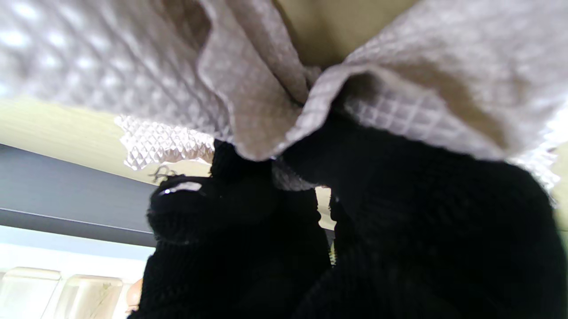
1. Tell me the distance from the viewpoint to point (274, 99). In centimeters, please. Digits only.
8.2
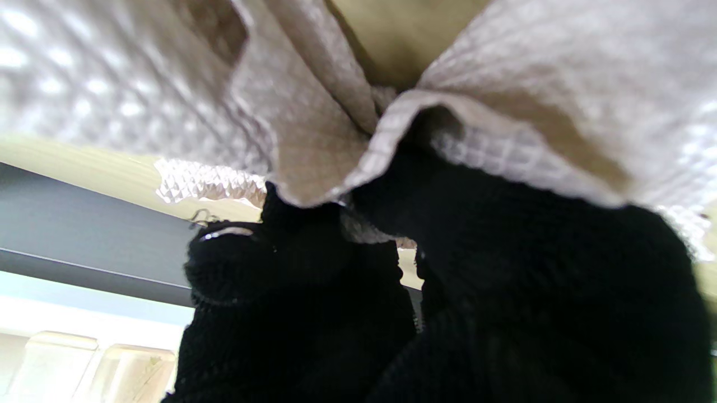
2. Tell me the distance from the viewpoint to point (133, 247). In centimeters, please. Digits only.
42.8
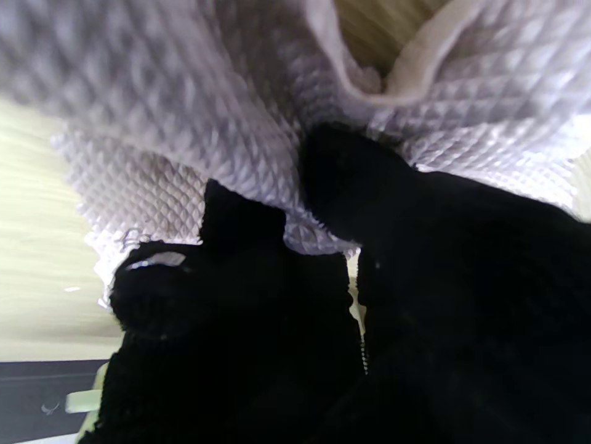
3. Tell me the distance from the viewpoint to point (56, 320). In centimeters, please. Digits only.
24.0
